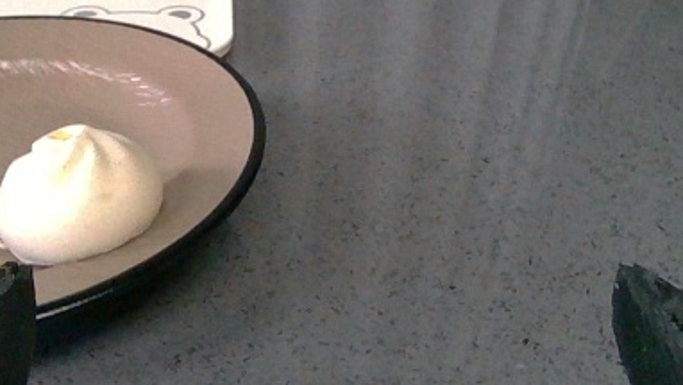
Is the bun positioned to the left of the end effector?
yep
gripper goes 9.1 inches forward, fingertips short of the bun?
nope
